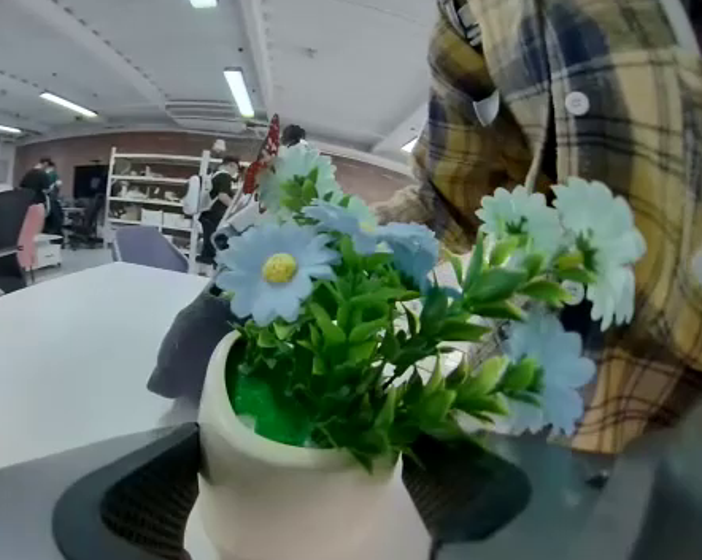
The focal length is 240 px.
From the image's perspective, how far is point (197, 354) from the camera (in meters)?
0.126

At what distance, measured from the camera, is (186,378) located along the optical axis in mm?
123

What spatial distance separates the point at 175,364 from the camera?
0.393 ft

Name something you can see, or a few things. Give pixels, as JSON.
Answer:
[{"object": "flower pot", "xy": [296, 502]}]

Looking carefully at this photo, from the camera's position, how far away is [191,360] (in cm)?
12.4
